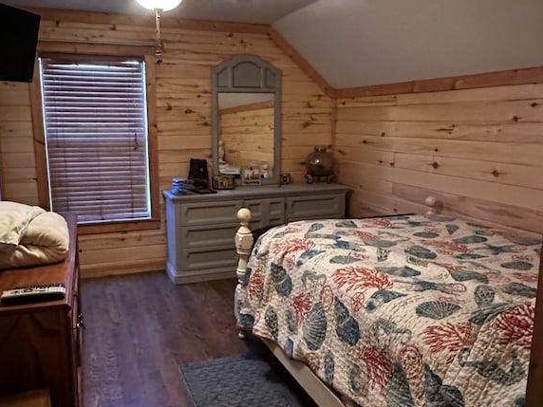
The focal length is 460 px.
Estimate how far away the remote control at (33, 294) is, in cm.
152.0
